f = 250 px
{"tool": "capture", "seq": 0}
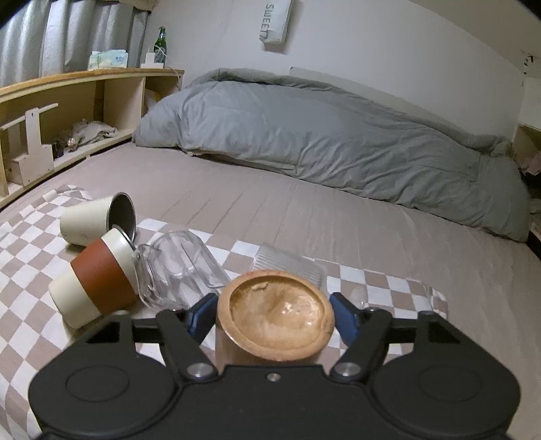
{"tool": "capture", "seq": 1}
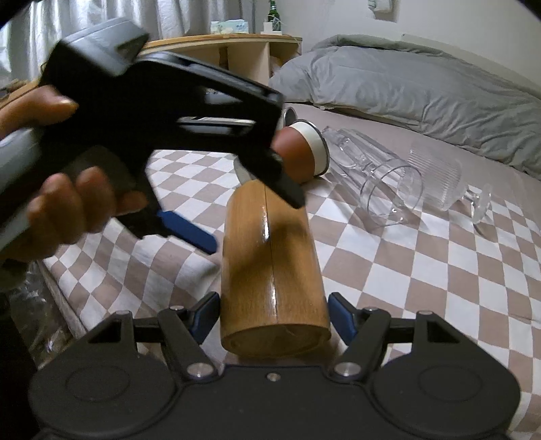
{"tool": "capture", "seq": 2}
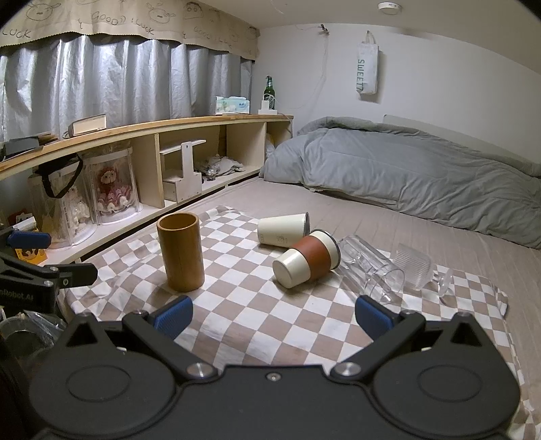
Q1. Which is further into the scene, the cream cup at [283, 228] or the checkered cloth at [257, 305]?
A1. The cream cup

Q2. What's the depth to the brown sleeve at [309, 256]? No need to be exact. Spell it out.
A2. Forty-two centimetres

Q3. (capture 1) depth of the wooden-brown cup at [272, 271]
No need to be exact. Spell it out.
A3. Thirteen centimetres

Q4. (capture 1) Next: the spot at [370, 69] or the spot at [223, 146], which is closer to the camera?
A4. The spot at [223, 146]

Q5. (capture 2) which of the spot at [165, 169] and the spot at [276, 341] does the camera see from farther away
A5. The spot at [165, 169]

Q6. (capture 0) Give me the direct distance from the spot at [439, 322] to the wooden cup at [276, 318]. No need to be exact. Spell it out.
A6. Eight centimetres

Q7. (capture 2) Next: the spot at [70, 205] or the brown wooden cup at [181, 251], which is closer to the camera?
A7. The brown wooden cup at [181, 251]

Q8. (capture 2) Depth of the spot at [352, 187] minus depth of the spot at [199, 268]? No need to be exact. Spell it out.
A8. Sixty-five centimetres

